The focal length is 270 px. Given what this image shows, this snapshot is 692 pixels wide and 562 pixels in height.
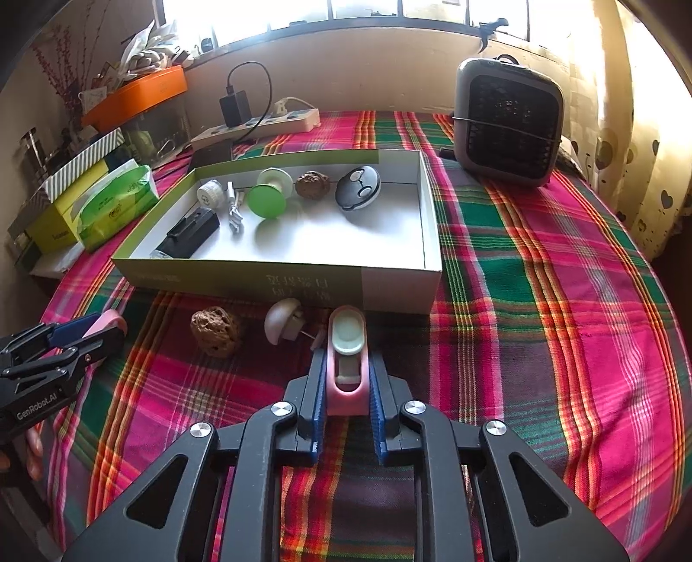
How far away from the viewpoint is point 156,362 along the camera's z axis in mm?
135

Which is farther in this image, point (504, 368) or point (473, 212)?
point (473, 212)

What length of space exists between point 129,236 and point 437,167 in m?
0.311

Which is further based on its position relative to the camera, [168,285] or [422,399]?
[168,285]

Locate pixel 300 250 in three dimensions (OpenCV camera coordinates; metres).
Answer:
(-0.031, -0.027, 0.184)

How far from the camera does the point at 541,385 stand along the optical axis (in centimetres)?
10.6

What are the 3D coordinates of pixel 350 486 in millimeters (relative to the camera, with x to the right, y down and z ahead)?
(3, 83, 90)

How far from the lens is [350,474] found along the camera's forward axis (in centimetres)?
9.4

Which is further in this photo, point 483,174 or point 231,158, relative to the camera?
point 231,158

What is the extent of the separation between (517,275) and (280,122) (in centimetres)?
40.3

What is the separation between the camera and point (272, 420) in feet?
0.234

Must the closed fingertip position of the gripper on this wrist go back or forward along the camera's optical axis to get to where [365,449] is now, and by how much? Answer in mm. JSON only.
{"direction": "back", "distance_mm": 28}

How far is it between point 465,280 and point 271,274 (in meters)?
0.115

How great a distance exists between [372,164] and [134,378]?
0.253 m

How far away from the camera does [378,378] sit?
0.305 ft

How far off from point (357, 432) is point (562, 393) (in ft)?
0.372

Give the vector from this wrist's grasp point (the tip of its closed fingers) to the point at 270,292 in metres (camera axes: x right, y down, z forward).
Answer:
(-0.043, -0.035, 0.018)

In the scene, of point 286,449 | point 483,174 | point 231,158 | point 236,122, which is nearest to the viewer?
point 286,449

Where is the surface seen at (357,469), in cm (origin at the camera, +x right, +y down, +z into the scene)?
(0.6, 7.7, 9.5)

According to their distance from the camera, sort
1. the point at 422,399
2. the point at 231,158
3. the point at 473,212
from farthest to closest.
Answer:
the point at 231,158
the point at 473,212
the point at 422,399

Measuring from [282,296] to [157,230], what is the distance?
16.4 cm

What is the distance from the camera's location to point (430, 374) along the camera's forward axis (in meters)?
0.121

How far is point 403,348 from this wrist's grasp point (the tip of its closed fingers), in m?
0.030

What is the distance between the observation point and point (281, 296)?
0.488 feet

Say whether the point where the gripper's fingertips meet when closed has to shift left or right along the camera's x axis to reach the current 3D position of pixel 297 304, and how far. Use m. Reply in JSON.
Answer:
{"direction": "left", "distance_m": 0.024}

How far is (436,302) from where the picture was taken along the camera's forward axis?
0.481 feet

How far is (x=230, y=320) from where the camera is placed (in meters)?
0.125
